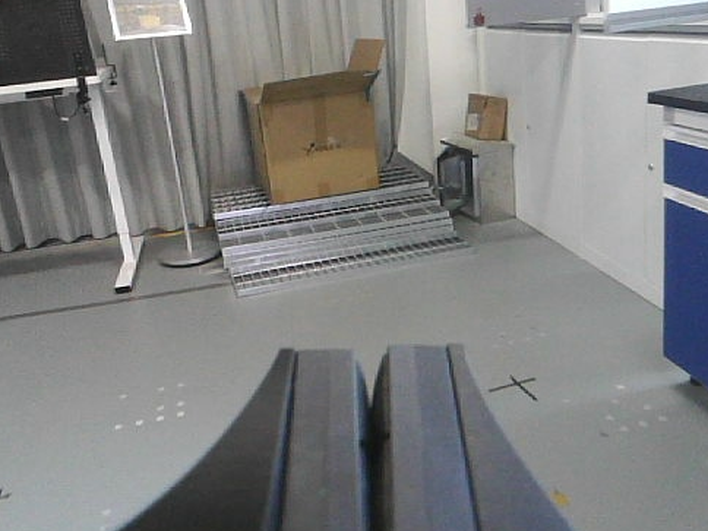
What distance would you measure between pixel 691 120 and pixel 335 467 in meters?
1.696

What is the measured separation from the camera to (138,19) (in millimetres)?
2824

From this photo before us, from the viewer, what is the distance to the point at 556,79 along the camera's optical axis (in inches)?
106.95

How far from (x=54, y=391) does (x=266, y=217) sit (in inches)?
45.88

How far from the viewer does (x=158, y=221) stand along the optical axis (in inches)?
141.70

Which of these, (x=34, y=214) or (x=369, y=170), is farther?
(x=34, y=214)

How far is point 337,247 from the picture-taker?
299.0 cm

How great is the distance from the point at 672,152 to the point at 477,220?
1670mm

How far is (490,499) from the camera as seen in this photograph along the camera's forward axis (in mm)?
82

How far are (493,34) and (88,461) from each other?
2.444 meters

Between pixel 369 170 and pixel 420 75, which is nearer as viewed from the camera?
pixel 369 170

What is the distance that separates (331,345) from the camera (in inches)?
90.54

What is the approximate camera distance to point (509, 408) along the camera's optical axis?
6.176ft

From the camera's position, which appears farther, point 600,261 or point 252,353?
point 600,261

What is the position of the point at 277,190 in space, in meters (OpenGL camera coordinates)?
(-0.329, 0.321, -3.091)

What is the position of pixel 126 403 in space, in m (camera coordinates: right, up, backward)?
(-0.642, -0.386, -2.101)

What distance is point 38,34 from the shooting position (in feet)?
8.529

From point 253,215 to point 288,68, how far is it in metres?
0.916

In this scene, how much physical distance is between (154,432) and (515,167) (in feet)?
6.635

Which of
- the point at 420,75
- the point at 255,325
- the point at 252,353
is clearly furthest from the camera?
the point at 420,75

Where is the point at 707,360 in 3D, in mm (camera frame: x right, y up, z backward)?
(826, -221, -1705)

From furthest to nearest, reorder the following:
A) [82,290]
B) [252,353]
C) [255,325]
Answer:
[82,290], [255,325], [252,353]

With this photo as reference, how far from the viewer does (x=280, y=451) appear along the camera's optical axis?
0.090 meters
